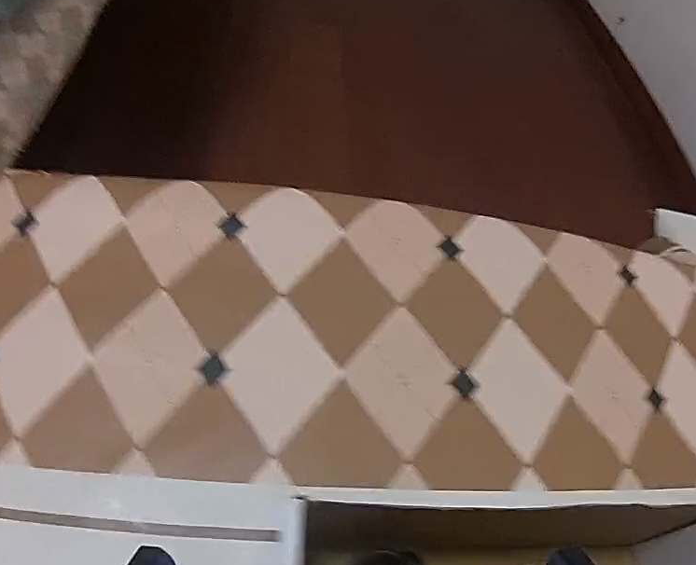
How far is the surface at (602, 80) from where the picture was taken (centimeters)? About 138.6 cm.
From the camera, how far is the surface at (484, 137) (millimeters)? Maybe 1129 mm.
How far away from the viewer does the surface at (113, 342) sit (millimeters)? The camera is 258 mm from the surface at (113, 342).
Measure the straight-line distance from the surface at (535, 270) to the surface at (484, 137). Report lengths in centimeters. Somewhere around 87.4 cm.
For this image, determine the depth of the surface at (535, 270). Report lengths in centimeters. Roughly 32.3 cm from the viewpoint.
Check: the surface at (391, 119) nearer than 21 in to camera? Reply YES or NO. NO.
